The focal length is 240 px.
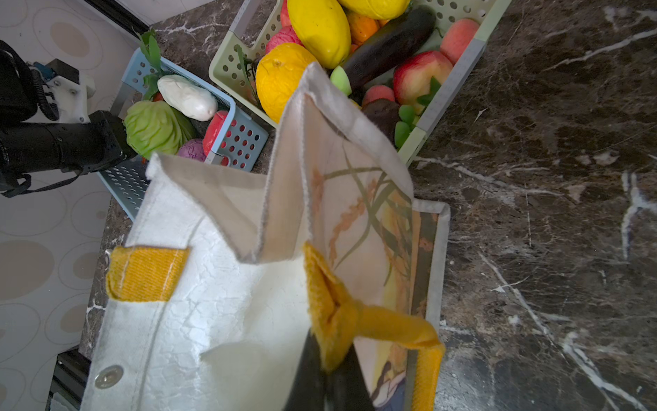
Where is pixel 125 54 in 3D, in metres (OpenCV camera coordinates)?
(-0.507, -0.354, 0.586)

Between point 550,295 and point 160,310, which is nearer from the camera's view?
point 160,310

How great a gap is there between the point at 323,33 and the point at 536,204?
0.269 m

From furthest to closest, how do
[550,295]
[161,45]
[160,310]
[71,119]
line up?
[161,45], [71,119], [550,295], [160,310]

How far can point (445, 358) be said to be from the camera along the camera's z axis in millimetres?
238

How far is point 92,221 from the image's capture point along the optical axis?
0.554 meters

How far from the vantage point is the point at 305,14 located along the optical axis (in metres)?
0.255

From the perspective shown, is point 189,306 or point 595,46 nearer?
point 189,306

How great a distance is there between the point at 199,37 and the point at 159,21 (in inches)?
7.46

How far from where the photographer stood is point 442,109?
19.4cm

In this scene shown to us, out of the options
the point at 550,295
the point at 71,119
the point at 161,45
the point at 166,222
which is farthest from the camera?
the point at 161,45

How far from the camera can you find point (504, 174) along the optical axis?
0.240 m

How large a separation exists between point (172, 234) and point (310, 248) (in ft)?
0.441

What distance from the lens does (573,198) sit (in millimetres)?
216

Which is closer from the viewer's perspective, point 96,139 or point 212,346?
point 212,346

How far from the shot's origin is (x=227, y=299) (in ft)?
0.713

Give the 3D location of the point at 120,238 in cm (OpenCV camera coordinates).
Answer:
(-45.0, 6.6, 50.9)

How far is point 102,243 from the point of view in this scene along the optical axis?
21.29 inches

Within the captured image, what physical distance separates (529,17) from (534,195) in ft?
0.602

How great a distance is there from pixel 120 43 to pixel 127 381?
0.728 meters

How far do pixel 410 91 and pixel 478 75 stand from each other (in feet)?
0.296

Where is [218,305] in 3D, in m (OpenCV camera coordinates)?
(-0.100, 0.086, 0.216)

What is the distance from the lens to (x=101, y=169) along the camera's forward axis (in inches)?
14.47
